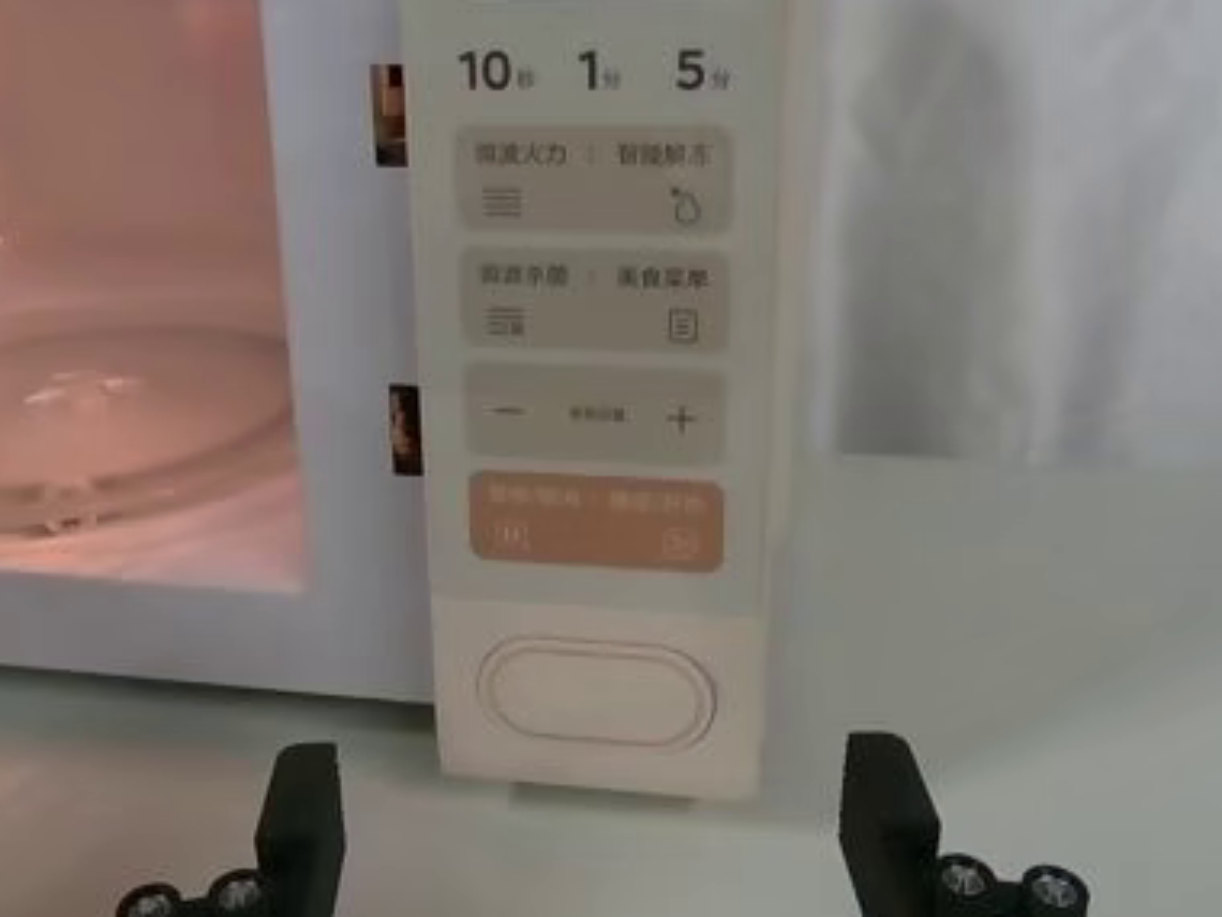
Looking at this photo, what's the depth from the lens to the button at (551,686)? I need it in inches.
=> Approximately 12.1 in
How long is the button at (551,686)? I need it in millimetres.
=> Approximately 57 mm
